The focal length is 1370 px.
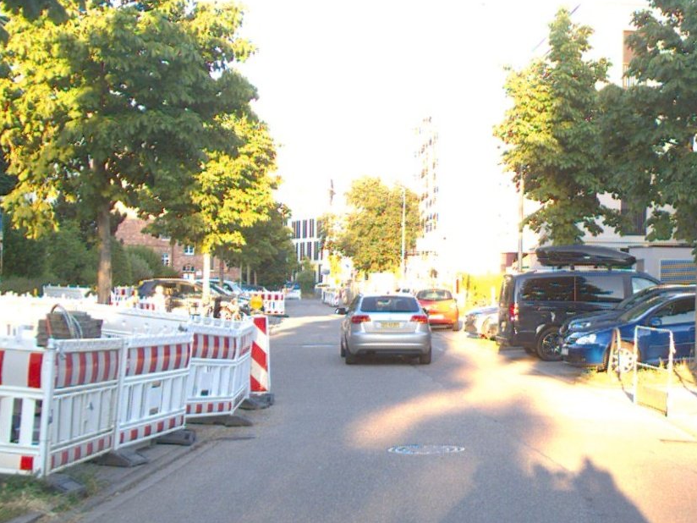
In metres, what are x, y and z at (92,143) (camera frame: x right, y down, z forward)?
(-4.28, -1.89, 23.68)

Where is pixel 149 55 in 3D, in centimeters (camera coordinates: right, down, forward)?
(-293, -291, 2082)

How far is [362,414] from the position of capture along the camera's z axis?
17411mm

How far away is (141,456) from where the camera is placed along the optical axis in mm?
12621

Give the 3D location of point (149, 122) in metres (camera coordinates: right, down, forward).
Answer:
(-2.93, -1.96, 20.75)

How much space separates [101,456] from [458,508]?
402 centimetres

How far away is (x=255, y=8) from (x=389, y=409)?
8.16 metres

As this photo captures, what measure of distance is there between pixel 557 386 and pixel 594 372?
5.60 feet

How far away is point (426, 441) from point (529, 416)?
118 inches

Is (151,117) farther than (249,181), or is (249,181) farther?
(249,181)

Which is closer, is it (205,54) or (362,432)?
(362,432)

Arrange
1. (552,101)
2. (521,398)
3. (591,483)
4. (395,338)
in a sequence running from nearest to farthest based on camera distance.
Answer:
1. (591,483)
2. (521,398)
3. (395,338)
4. (552,101)

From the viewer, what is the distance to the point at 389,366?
2648 centimetres

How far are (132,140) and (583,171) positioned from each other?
15.9 meters

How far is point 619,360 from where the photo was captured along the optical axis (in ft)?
80.4

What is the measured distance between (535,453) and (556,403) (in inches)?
233

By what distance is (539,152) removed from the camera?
34.0 metres

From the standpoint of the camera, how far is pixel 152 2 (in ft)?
75.1

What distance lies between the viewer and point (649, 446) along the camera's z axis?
554 inches

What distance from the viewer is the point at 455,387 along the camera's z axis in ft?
71.0

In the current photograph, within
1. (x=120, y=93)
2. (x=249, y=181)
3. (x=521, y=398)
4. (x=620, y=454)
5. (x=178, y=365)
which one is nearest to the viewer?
(x=620, y=454)

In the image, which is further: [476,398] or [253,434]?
[476,398]

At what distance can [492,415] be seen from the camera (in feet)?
55.9
